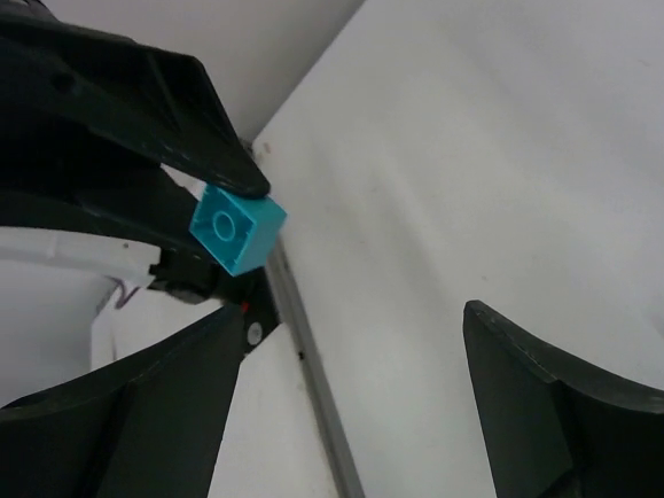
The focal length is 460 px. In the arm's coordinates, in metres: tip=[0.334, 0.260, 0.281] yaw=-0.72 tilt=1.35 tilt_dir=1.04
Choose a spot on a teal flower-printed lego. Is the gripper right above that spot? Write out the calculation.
Teal flower-printed lego: at (235, 227)
Spot straight below the gripper: (583, 384)
Error right in the picture ~ -0.057 m
Error up in the picture ~ 0.046 m
Picture right, in the arm's axes = (cos(yaw), sin(yaw)) = (cos(-0.72), sin(-0.72)) = (0.752, -0.659)
Picture up, in the arm's axes = (-sin(yaw), cos(yaw)) = (0.659, 0.752)
Move = error right * picture right + error up * picture up = -0.057 * (0.752, -0.659) + 0.046 * (0.659, 0.752) = (-0.013, 0.072) m
Goal = tip + move = (0.334, 0.260) + (-0.013, 0.072) = (0.321, 0.332) m
Distance to move = sqrt((-0.013)**2 + 0.072**2) = 0.073 m
Lined up (within 0.02 m)? 0.073 >= 0.02, so no
